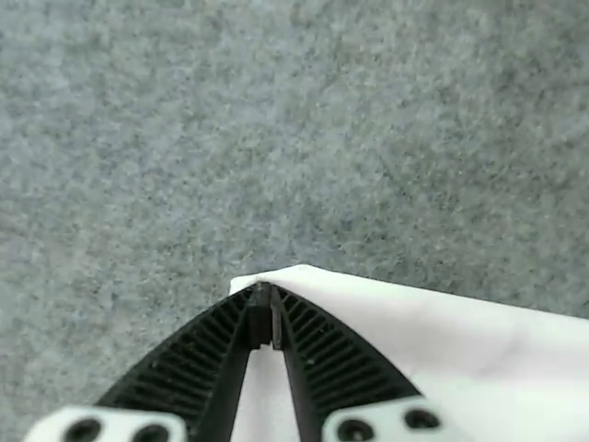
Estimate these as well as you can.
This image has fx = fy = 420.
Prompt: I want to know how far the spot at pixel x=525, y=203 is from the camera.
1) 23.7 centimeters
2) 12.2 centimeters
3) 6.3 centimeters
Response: 2

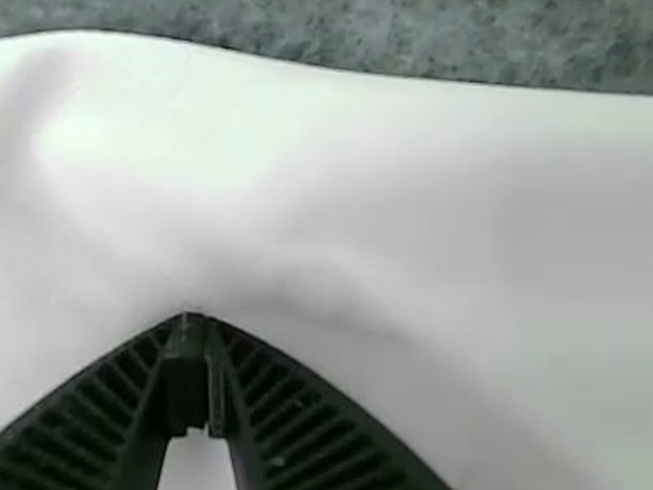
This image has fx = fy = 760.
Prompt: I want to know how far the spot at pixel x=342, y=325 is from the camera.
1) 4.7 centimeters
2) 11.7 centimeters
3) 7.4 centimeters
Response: 2

